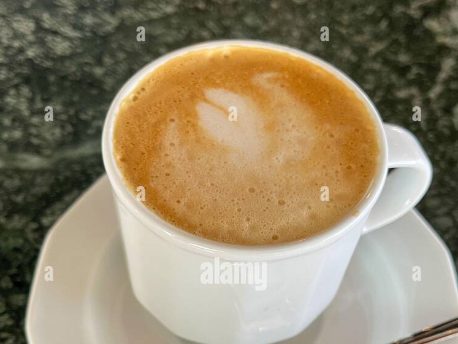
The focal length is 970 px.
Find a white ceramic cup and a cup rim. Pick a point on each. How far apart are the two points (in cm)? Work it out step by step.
White ceramic cup: at (255, 273), depth ≈ 27.3 cm
Cup rim: at (230, 247), depth ≈ 26.6 cm
Difference across the image ≈ 1.0 cm
Depth difference = 27.3 − 26.6 = 0.7 cm
Straight-line distance = √(difference across the image² + depth difference²) = √(1.0² + 0.7²) = 1.2 cm
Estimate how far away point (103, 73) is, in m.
0.398
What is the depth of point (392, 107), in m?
0.396
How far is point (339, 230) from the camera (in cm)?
27.4
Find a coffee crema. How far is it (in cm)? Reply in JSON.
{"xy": [247, 144], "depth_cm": 29.2}
